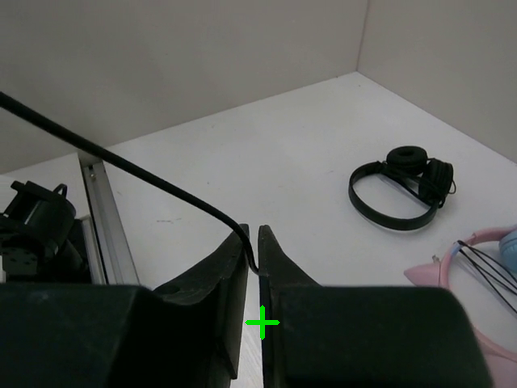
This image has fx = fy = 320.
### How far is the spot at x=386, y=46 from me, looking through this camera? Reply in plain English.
The camera is 0.769 m from the spot at x=386, y=46.

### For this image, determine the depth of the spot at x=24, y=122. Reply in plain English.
I'd estimate 0.560 m.

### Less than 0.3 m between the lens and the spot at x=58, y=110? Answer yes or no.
No

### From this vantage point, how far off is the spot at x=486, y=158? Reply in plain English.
Close to 0.612 m.

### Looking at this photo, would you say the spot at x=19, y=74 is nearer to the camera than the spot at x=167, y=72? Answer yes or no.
Yes

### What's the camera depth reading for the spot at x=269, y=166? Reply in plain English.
The spot at x=269, y=166 sits about 0.613 m away.

